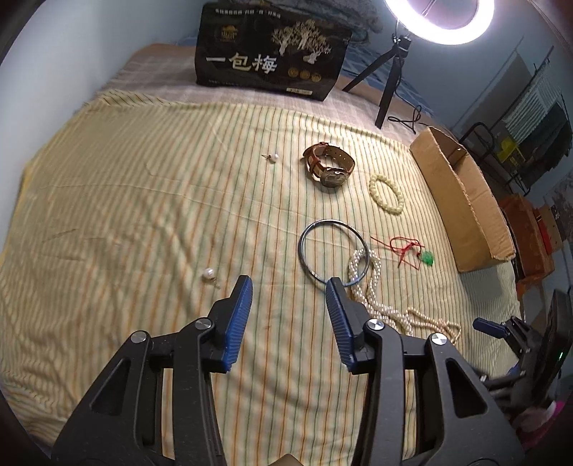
**Question:** Estimate depth: the spot at (284, 404).
(A) 1.9cm (B) 6.9cm (C) 3.6cm (D) 13.2cm
**Answer:** D

**Question:** Compute the depth of the spot at (118, 189) in camera coordinates.
(A) 32.4cm (B) 16.8cm
**Answer:** B

**Question:** Which is farther away in this picture, the spot at (231, 261) or the spot at (219, 100)?
(A) the spot at (219, 100) (B) the spot at (231, 261)
**Answer:** A

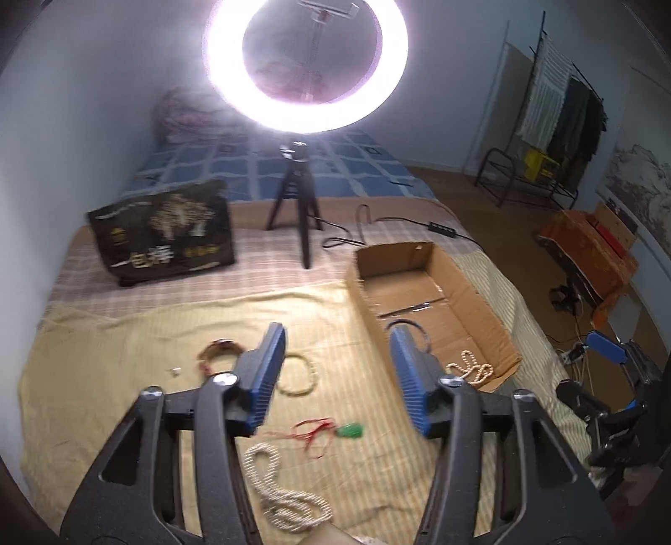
**Question:** Estimate depth: the spot at (208, 102).
(A) 79.0cm (B) 237.9cm (C) 137.1cm
**Answer:** A

**Question:** Compute the depth of the spot at (164, 137) in camera coordinates.
(A) 82.2cm (B) 175.5cm
**Answer:** A

**Question:** Which is farther away in this picture, the spot at (458, 339) or the spot at (214, 144)?
(A) the spot at (458, 339) (B) the spot at (214, 144)
**Answer:** B

